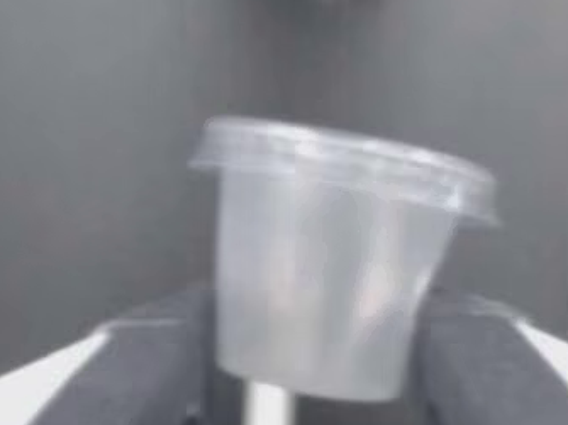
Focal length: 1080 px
I'm checking: pixel (533,170) further than 23 cm from the camera?
A) No
B) Yes
B
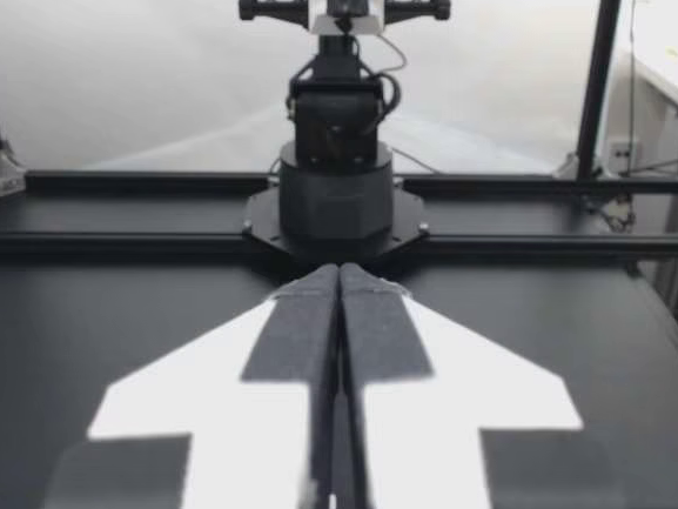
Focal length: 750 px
I'm checking: pixel (133,323) further than 40 cm from the camera?
A) No
B) Yes
B
